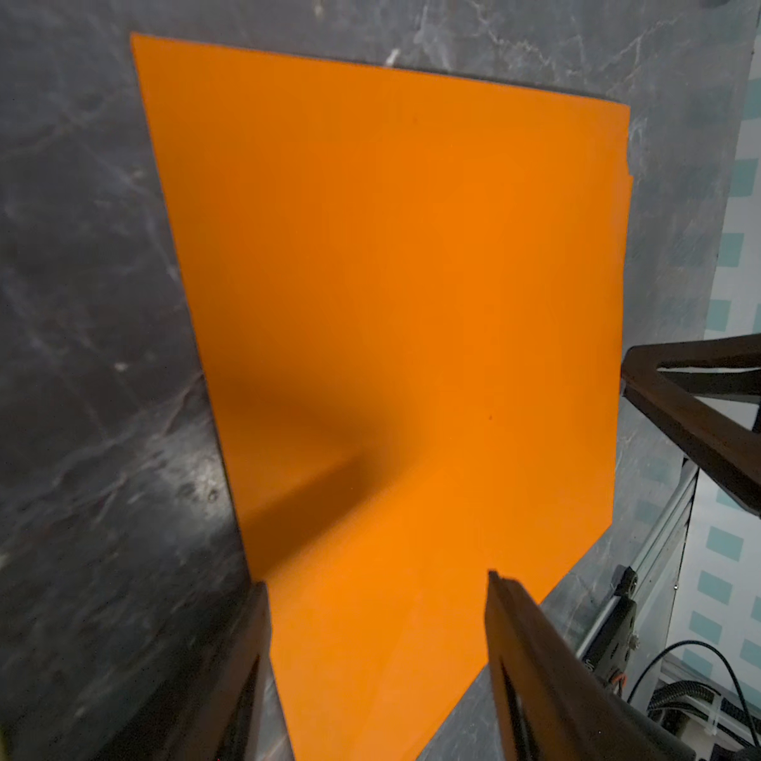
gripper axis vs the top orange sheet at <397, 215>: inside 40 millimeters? no
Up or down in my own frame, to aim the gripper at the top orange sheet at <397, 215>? up
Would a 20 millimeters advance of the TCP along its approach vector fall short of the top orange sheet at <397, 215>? yes
